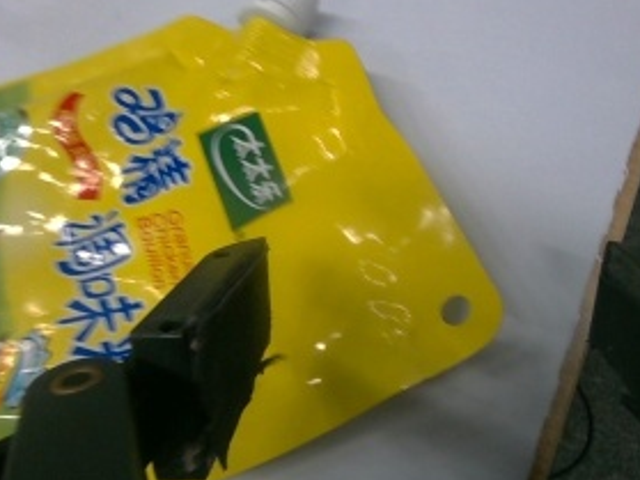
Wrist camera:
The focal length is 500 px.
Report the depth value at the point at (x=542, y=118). Its depth is about 14.7 cm.
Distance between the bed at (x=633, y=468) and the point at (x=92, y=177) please I can't spot any bed.
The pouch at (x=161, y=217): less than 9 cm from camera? No.
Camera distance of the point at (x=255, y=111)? Approximately 15.2 cm.
